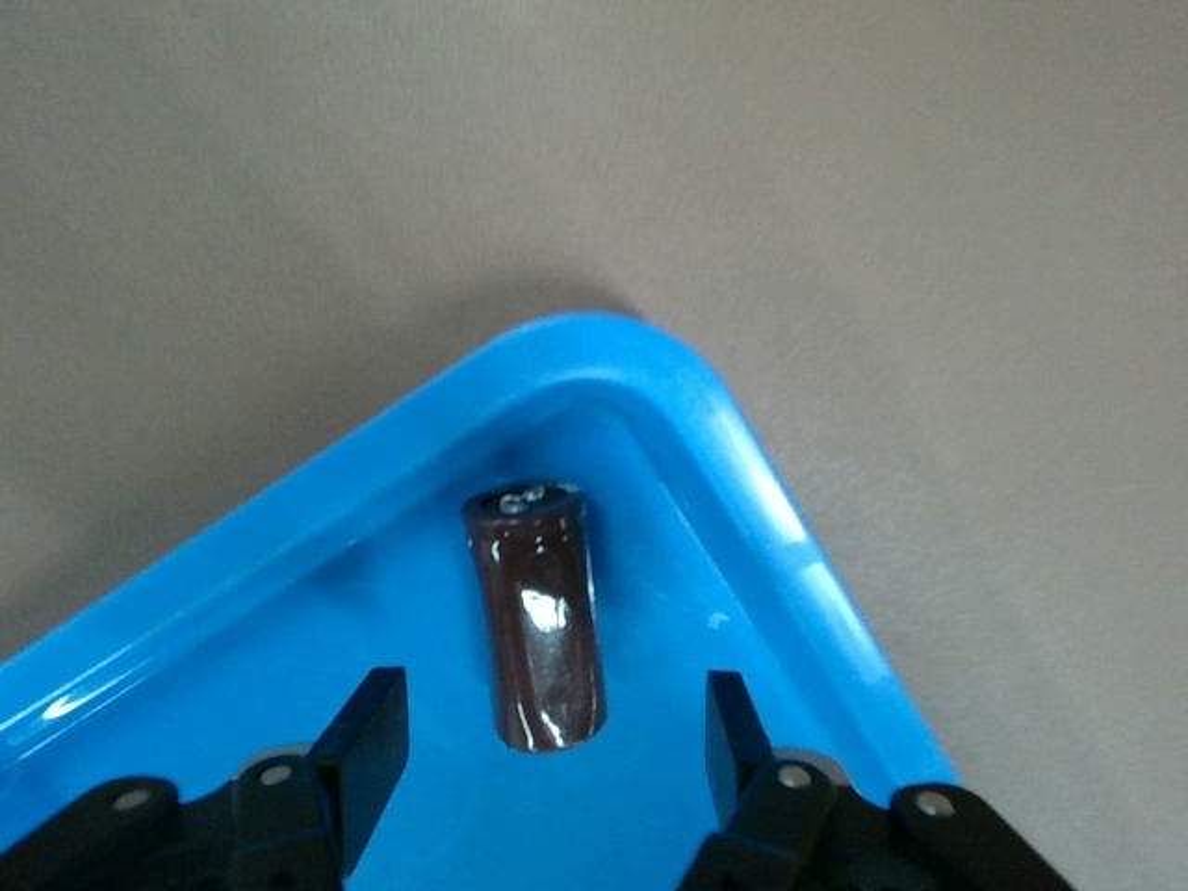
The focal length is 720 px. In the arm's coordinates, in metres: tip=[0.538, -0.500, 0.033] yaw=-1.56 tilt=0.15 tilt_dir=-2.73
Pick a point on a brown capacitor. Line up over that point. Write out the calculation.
Brown capacitor: pixel (539, 613)
Spot straight below the gripper: (554, 703)
Gap right in the image: about -0.004 m
Gap up in the image: about 0.023 m
Image right, in the arm's axes = (cos(yaw), sin(yaw)) = (cos(-1.56), sin(-1.56)) = (0.011, -1.000)
Image up, in the arm's axes = (-sin(yaw), cos(yaw)) = (1.000, 0.011)
Move = gap right * image right + gap up * image up = -0.004 * (0.011, -1.000) + 0.023 * (1.000, 0.011) = (0.023, 0.004) m
New position = tip + move = (0.538, -0.500) + (0.023, 0.004) = (0.561, -0.496) m
Distance to move = sqrt(0.023^2 + 0.004^2) = 0.023 m
Lined up before the move (within 0.02 m)? 0.023 >= 0.02, so no
